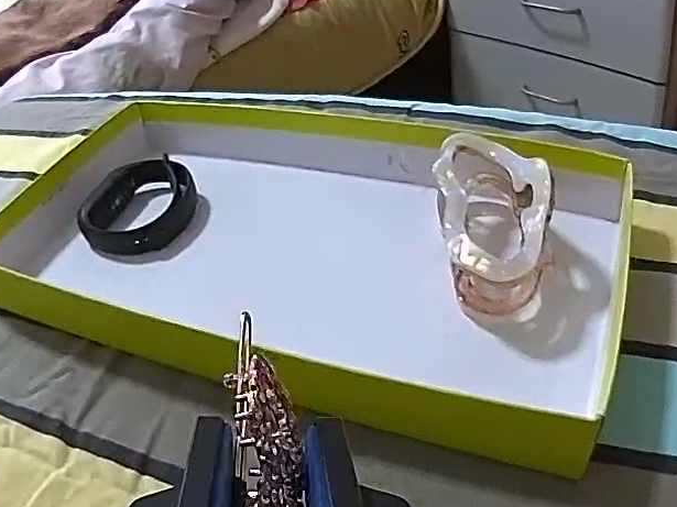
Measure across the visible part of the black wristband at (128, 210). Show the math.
Actual size ≈ 6.1 cm
Edges: (79, 223), (196, 193)
Size in the image = √((196 - 79)² + (223 - 193)²) = 121 px
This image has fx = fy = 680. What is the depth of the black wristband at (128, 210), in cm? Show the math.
Distance from the camera = focal length × actual size / size in the image = 680 × 6.1 / 121 = 34.3 cm
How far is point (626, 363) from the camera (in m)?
0.229
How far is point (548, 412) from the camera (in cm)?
18.3
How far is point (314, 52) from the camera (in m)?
0.931
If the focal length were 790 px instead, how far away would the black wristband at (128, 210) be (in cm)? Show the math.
Distance from the camera = focal length × actual size / size in the image = 790 × 6.1 / 121 = 39.8 cm
